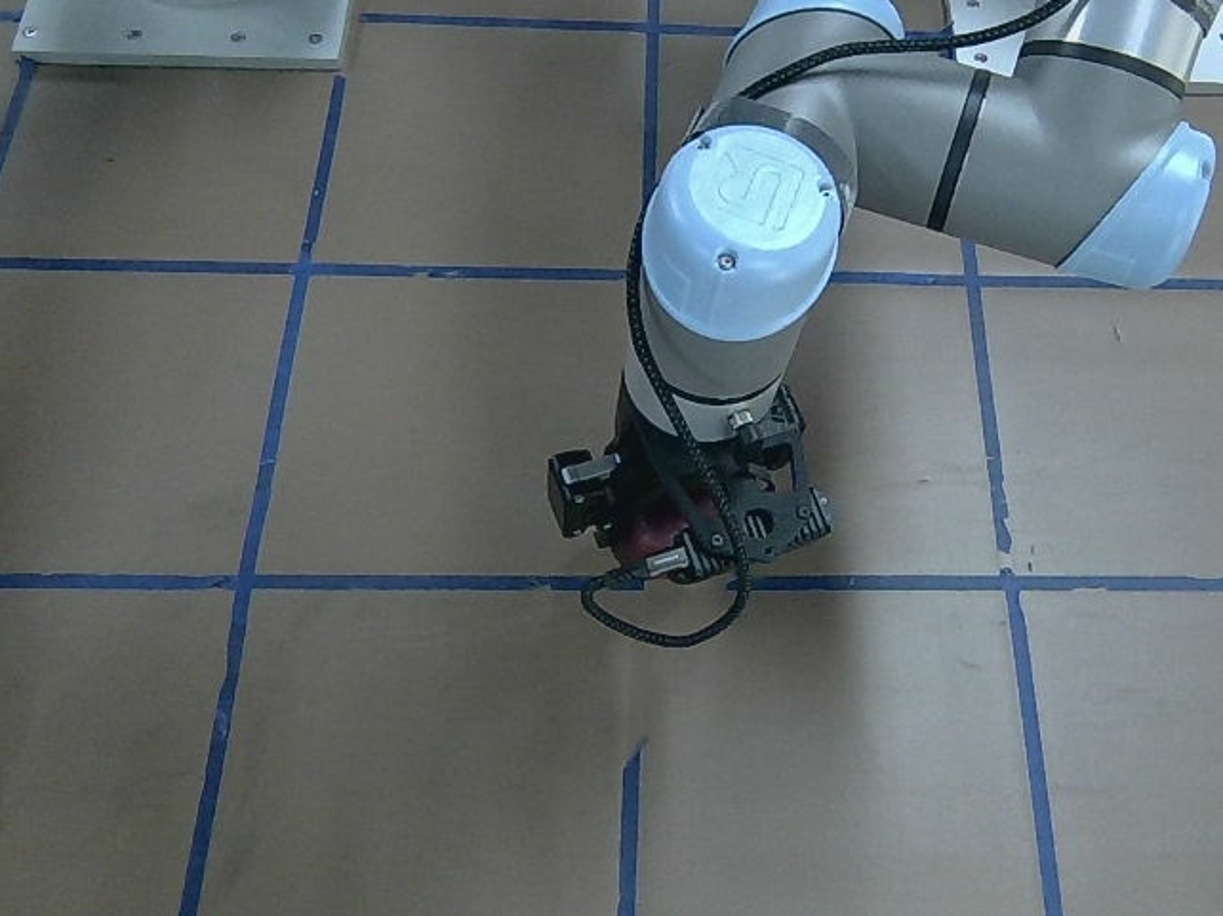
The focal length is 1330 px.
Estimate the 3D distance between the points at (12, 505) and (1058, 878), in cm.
69.7
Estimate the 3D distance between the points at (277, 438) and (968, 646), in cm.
47.9
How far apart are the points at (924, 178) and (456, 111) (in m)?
0.568
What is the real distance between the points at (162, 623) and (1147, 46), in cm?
66.4
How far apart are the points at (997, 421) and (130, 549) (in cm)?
57.9
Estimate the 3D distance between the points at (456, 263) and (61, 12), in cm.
39.9
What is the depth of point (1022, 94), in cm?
57.6
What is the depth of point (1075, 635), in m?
0.848
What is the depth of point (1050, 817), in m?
0.792
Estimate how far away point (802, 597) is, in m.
0.853
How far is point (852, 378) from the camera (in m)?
0.938
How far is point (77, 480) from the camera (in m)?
0.869
